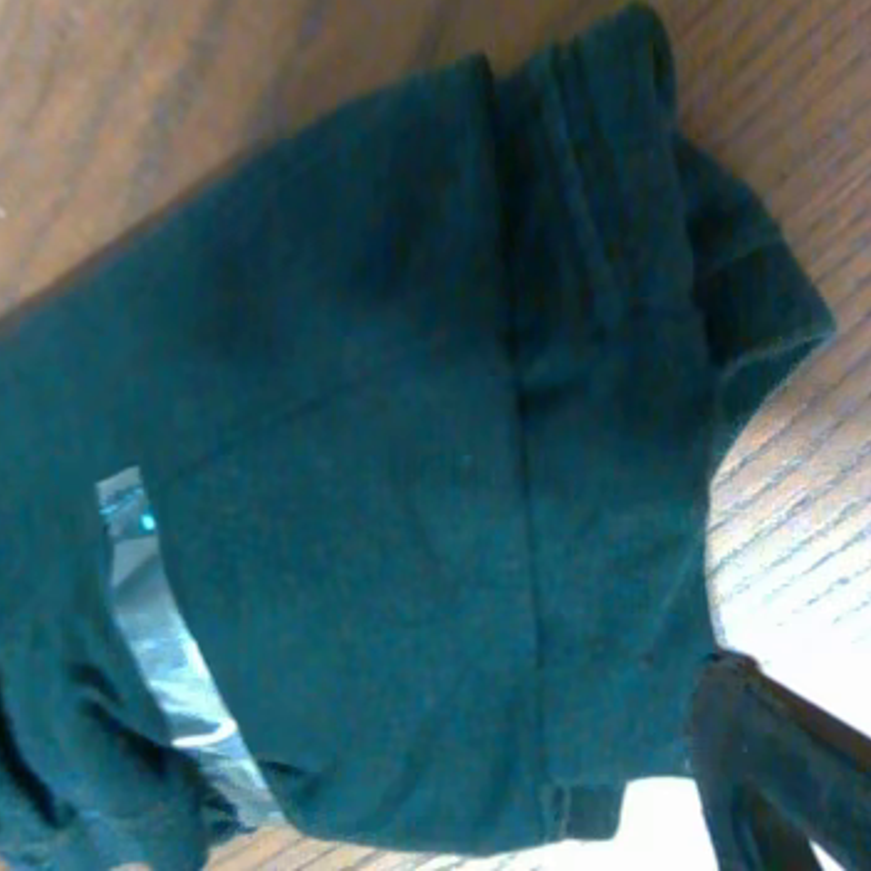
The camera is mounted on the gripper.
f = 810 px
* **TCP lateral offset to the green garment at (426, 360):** 0.6 inches to the right
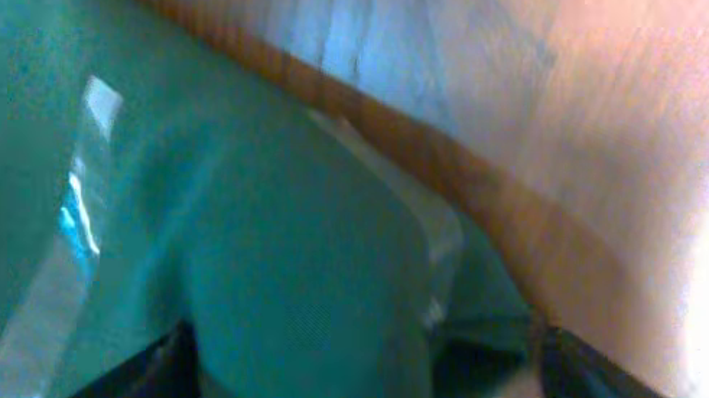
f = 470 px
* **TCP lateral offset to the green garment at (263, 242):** 0.7 inches to the left
